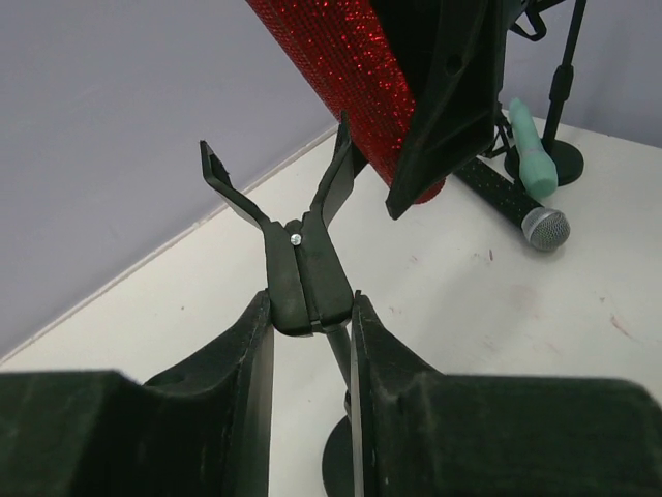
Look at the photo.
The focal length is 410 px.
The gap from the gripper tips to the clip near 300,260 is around 0.8 inches.
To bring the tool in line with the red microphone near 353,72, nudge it right.
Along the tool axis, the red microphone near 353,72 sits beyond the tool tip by 3.5 inches.
